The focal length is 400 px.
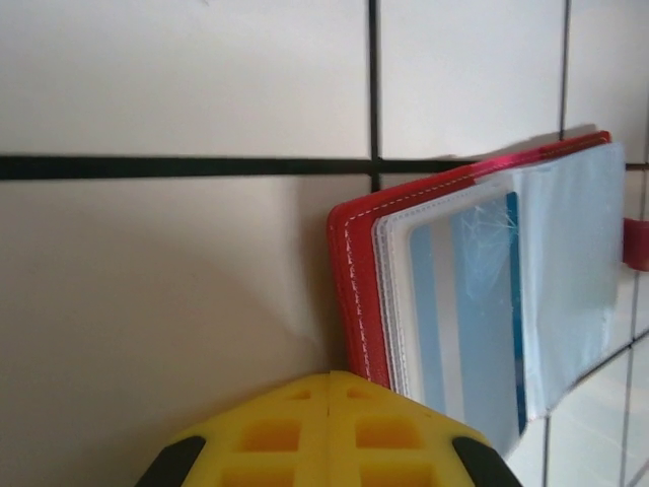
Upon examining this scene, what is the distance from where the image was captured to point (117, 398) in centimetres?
7.0

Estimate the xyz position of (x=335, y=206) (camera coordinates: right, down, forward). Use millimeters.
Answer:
(3, -9, 88)

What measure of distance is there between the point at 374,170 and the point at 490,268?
45 millimetres

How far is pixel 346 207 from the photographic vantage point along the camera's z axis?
85 millimetres

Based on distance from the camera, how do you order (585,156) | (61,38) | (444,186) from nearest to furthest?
(61,38)
(444,186)
(585,156)

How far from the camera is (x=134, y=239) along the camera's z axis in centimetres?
7.0

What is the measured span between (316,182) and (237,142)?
2.0 cm

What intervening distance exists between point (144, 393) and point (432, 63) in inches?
4.16

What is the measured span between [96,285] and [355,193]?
0.192 feet

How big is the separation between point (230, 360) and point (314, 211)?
0.037m

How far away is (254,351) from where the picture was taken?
8.6 cm

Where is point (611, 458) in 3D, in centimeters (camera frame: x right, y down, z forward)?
(16.6, 12.2, 22.8)

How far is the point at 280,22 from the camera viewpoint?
0.082 m

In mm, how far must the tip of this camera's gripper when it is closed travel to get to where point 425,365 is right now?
25

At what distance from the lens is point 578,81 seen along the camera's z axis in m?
0.160

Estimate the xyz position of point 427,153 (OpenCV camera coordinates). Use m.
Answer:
(0.029, -0.026, 0.112)

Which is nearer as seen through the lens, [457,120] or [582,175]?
[457,120]

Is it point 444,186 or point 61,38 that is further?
point 444,186

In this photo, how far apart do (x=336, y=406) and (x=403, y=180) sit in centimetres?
6.1

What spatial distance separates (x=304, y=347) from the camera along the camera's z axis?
9.3 centimetres

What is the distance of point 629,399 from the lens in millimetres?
237

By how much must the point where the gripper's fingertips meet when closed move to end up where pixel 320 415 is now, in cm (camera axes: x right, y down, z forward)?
(-0.2, -0.4, -2.3)

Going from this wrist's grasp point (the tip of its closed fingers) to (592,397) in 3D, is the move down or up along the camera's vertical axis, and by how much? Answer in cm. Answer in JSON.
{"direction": "down", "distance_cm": 4.3}

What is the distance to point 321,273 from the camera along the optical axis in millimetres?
94

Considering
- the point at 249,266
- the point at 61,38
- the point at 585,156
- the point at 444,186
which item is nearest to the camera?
the point at 61,38

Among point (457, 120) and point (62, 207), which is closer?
point (62, 207)

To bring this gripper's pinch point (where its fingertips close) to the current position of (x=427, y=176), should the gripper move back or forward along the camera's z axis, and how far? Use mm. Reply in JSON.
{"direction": "forward", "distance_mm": 19}
